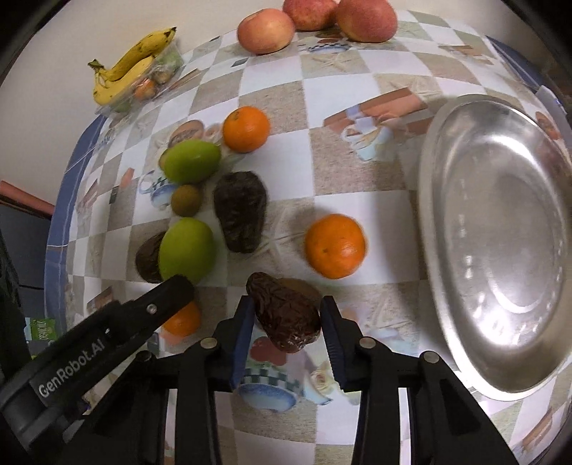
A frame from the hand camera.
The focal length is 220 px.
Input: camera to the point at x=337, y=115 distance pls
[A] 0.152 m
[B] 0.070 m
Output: [A]
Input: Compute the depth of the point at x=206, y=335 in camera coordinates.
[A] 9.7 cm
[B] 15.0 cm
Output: [B]
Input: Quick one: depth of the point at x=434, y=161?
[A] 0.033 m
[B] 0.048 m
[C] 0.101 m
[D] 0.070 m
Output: [C]
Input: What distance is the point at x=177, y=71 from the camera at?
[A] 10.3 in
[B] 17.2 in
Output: [A]
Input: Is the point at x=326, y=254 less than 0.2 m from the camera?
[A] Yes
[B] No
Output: [A]
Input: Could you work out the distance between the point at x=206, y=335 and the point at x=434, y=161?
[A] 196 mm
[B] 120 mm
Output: [A]
